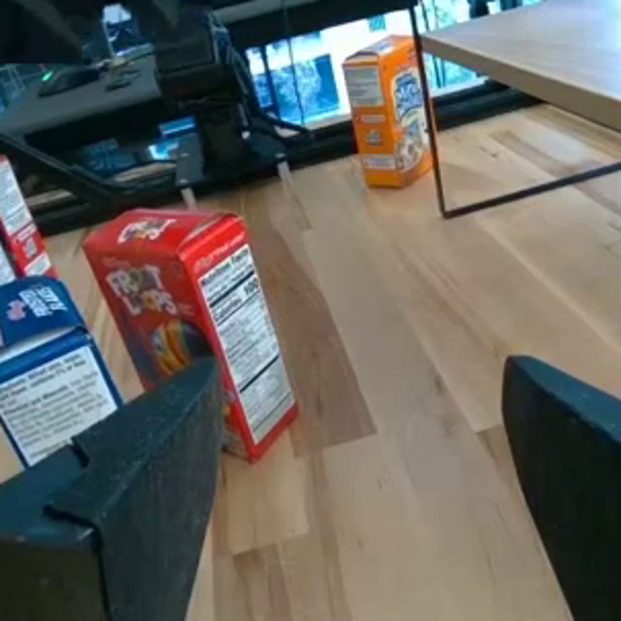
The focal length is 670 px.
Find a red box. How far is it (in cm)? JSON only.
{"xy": [169, 259], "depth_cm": 29.0}
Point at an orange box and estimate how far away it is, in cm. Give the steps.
Pixel: (384, 85)
Endpoints: (379, 44), (403, 185)
Apparent size = √((403 - 379)² + (185 - 44)²) = 143 px
Physical size ≈ 12.8 cm
Depth = focal length · physical size / apparent size = 670 · 12.8 / 143 = 60.0 cm
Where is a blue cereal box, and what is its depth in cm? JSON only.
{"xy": [46, 384], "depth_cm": 23.6}
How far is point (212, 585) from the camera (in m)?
0.279
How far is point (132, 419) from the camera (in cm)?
8.2
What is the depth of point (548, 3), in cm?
46.9
